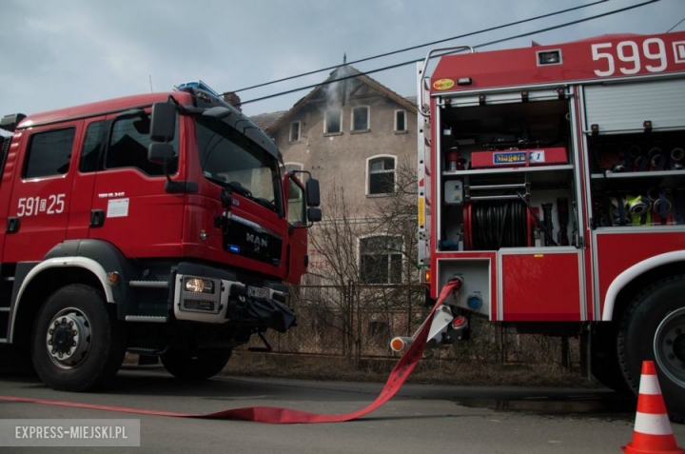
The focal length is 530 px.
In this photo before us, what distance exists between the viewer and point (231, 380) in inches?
312

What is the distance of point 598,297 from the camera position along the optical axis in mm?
4637

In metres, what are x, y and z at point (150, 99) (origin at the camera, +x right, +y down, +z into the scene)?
(-2.07, -1.38, 5.72)

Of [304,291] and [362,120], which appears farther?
[362,120]

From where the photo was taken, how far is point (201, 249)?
17.3ft

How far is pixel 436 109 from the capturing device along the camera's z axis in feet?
17.7

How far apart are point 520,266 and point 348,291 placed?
17.0 ft

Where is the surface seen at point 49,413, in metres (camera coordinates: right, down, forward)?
(-2.48, 1.58, 4.50)

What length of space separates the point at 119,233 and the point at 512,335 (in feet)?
20.5

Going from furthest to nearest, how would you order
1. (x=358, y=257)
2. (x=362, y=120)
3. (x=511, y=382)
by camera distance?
(x=362, y=120), (x=358, y=257), (x=511, y=382)

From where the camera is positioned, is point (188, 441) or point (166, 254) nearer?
point (188, 441)

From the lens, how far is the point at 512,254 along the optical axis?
4.91 meters

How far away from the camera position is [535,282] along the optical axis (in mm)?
4805

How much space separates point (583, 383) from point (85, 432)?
263 inches

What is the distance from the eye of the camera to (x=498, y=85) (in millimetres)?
5227

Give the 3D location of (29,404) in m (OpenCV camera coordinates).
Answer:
(-2.92, 1.65, 4.95)

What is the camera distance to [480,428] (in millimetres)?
4336

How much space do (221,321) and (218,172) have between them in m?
1.62

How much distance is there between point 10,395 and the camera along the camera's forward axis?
217 inches

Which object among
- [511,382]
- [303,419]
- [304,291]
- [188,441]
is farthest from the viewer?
[304,291]

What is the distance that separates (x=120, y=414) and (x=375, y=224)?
10654 mm

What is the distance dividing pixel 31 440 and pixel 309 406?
2.48 m
